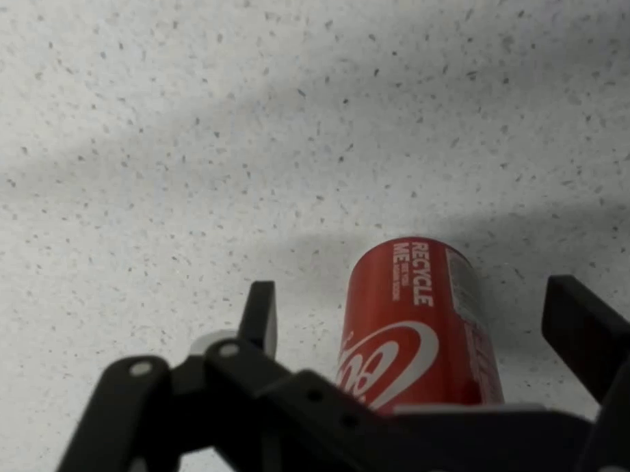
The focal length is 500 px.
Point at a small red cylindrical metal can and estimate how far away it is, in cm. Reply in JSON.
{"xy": [416, 356], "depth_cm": 15.9}
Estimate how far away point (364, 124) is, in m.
0.193
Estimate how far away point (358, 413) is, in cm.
8.4
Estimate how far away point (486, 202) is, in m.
0.204
